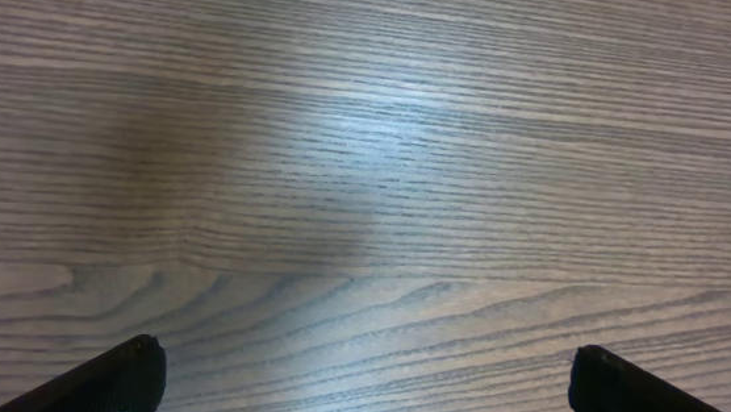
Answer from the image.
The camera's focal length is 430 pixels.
From the camera's point of view, which is nearer: the surface at (162, 48) or the surface at (232, 390)?
the surface at (162, 48)

From this vantage point, how far off is the surface at (20, 282)? No need to be exact.
20 cm

Please estimate how far the surface at (20, 282) lies from the surface at (232, 390). No need to be exact.
11 cm

Need the farther of the surface at (568, 182) and the surface at (186, 123) from the camera.
the surface at (568, 182)

Looking at this photo, what's the depth of the surface at (581, 3)? No need to be exact.
22 cm

Camera distance of the surface at (172, 261)? No need to be exact.
21 cm

Straight-line distance, the surface at (186, 123) to the surface at (581, 3)? No need to be exact.
21 cm

